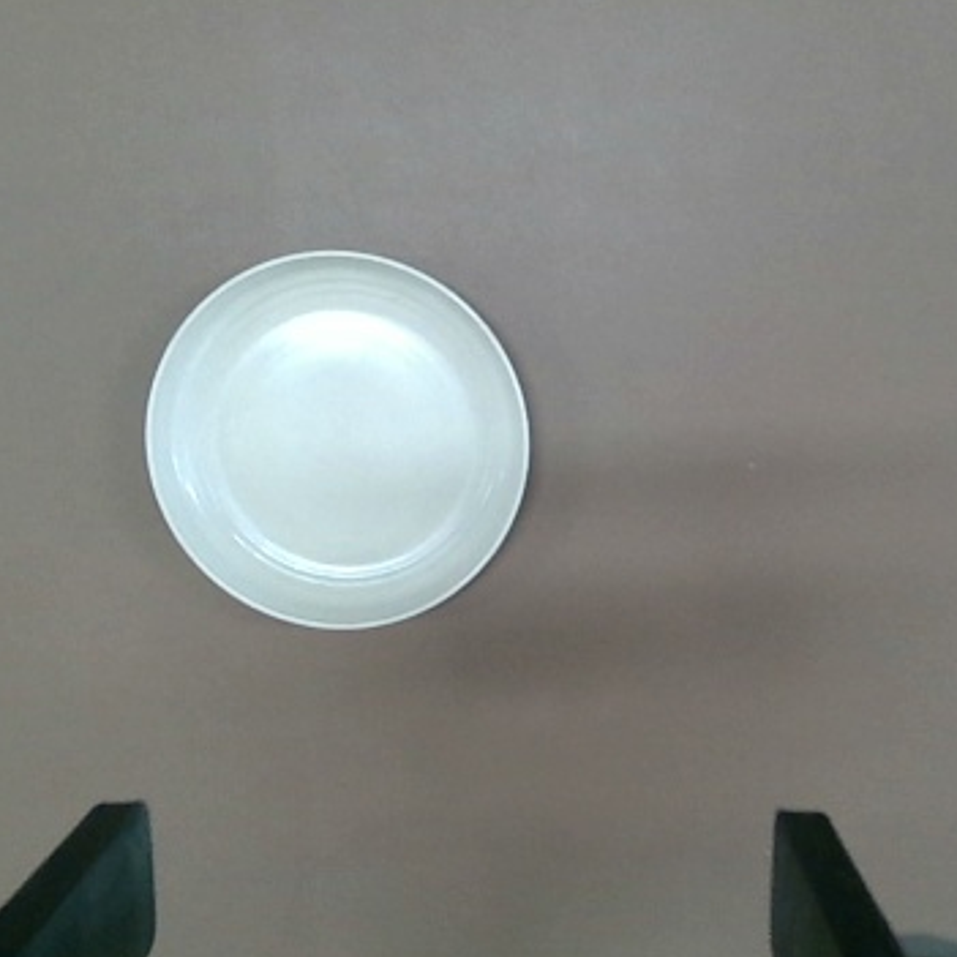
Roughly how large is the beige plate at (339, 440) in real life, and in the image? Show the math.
Physical size ≈ 20.0 cm
Edges: (145, 440), (530, 440)
Size in the image = 530 - 145 = 385 px
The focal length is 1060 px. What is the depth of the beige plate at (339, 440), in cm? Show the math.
Distance from the camera = focal length * physical size / size in the image = 1060 * 20.0 / 385 = 55.1 cm
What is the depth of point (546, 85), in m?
0.544
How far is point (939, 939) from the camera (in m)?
0.620
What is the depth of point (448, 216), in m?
0.555
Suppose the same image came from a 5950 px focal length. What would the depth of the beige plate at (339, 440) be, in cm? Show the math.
Distance from the camera = focal length * physical size / size in the image = 5950 * 20.0 / 385 = 309.1 cm
